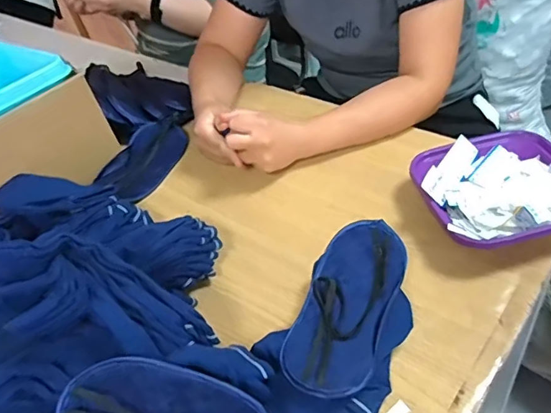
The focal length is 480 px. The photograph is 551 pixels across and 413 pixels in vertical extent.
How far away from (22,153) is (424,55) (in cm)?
55.6

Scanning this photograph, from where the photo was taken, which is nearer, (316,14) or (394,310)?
(394,310)

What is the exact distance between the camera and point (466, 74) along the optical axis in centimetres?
90.7

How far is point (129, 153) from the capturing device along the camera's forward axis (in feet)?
2.52

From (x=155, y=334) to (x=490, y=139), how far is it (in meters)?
0.46

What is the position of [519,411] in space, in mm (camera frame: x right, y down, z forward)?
(576, 486, 1036)

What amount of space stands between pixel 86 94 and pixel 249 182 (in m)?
0.25

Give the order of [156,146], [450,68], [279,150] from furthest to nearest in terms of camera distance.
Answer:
[156,146] > [450,68] > [279,150]

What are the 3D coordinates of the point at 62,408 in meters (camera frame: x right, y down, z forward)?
(-0.159, 0.155, 0.384)

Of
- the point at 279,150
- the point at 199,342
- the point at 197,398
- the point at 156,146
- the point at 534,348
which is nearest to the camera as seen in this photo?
the point at 197,398

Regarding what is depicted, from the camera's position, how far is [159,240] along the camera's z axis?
21.58 inches

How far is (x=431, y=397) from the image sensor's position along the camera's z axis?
40.3 cm

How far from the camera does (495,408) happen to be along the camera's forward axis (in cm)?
101.3

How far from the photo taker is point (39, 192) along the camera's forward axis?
24.35 inches

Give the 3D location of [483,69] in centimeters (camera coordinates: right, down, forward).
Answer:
(71.5, -47.1, 159.8)

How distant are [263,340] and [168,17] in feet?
3.32

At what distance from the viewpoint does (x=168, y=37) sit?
4.530 feet

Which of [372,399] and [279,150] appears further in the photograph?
[279,150]

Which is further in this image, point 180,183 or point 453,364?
point 180,183

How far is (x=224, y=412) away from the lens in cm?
38.1

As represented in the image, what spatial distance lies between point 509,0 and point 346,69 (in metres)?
0.93

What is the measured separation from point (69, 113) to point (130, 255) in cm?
28.2

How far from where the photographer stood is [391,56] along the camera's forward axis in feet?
2.57
